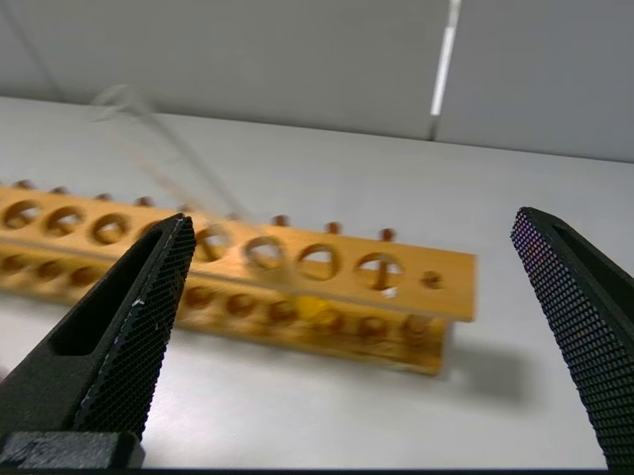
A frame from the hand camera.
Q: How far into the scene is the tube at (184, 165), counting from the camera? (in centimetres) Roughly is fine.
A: 40 cm.
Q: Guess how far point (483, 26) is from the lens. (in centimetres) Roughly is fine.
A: 30 cm.
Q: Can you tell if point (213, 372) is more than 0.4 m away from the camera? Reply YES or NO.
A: NO.
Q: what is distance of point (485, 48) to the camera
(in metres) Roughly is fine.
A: 0.32 m.
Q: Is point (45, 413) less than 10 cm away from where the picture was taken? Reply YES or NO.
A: YES.
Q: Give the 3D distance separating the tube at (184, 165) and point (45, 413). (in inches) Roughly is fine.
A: 14 in.
